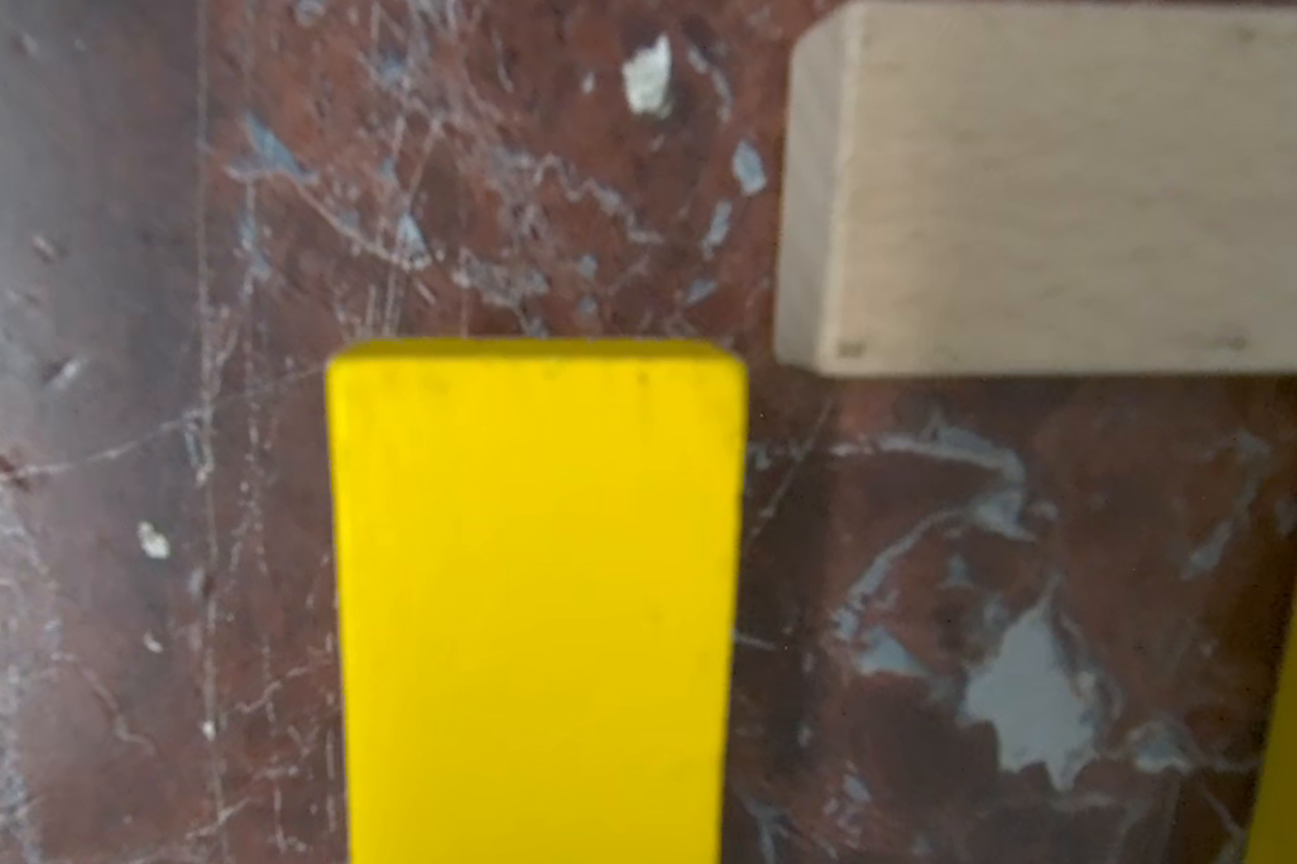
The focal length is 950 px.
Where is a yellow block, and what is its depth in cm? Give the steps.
Position in the image: (534, 654)
Edges: (349, 846), (719, 846)
Size in the image = 719 − 349 = 370 px
Physical size ≈ 2.9 cm
Distance from the camera = focal length × physical size / size in the image = 950 × 2.9 / 370 = 7.4 cm
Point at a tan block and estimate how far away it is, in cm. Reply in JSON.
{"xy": [1279, 194], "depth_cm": 8.4}
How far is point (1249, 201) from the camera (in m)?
0.08
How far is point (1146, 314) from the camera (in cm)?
8.5
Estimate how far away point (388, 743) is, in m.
0.07
